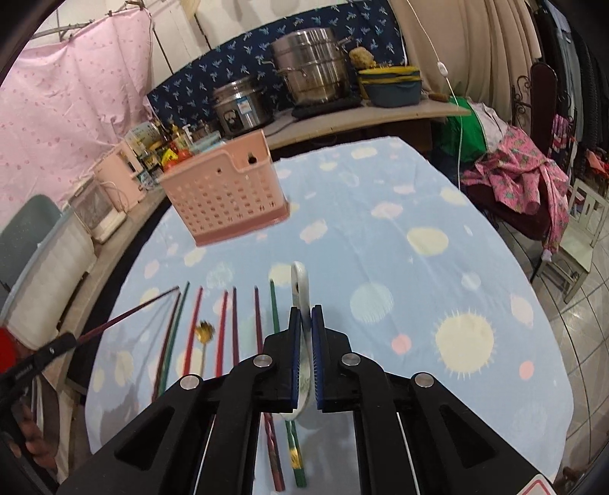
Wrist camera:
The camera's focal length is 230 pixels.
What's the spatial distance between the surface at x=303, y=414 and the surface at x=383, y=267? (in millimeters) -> 179 mm
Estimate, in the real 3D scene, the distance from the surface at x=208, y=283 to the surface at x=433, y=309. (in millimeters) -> 301 mm
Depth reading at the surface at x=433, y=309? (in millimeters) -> 207 mm
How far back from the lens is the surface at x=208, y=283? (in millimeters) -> 331 mm
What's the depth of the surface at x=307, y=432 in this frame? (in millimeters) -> 162 mm
